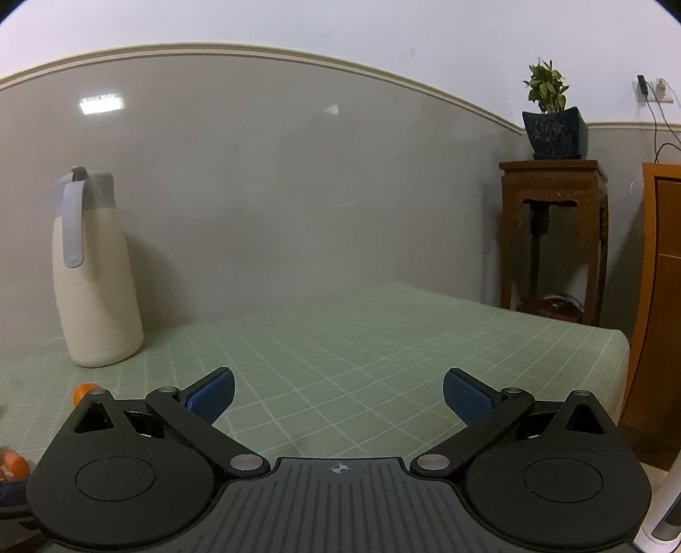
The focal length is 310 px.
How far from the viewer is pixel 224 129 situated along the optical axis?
518 millimetres

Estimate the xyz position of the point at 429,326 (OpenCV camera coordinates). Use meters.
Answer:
(0.131, 0.051, 0.448)

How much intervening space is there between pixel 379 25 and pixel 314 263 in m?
0.71

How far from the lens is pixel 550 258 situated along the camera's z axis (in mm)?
1070

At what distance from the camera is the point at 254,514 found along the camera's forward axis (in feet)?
0.14

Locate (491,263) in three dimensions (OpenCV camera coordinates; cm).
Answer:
(52.5, -9.6, 100.5)

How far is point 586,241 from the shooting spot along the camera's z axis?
662 mm

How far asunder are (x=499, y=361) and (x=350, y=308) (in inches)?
11.56

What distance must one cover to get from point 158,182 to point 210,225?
0.13 metres

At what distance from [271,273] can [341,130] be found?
35.2 centimetres

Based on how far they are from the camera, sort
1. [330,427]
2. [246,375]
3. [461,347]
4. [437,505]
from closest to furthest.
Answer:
1. [437,505]
2. [330,427]
3. [246,375]
4. [461,347]

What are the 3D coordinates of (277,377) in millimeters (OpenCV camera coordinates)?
(-65, 92, 327)

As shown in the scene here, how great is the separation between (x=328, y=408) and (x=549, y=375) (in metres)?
0.23

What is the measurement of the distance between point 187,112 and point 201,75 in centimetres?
8.7

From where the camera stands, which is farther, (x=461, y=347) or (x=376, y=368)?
(x=461, y=347)

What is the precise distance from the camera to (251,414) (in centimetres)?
26.0

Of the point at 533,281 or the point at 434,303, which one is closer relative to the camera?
the point at 434,303

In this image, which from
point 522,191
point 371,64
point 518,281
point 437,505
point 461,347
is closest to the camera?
point 437,505

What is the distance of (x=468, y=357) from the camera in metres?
0.34

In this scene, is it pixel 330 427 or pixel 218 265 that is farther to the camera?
pixel 218 265

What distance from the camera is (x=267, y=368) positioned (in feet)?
1.15

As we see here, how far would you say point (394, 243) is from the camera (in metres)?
0.76

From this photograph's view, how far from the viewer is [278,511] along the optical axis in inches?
1.72
